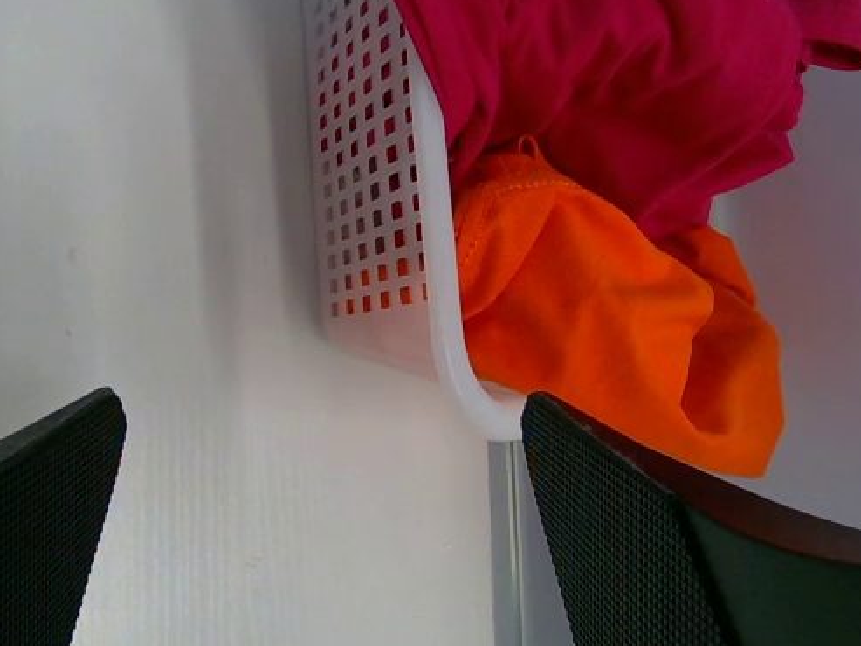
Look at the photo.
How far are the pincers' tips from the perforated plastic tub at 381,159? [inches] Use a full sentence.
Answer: The gap between the jaw tips and the perforated plastic tub at 381,159 is about 5.2 in.
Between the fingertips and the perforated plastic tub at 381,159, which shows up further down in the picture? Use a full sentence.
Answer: In the picture, the fingertips appear further down.
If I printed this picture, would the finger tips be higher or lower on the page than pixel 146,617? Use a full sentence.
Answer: In the picture, the finger tips appear higher than pixel 146,617.
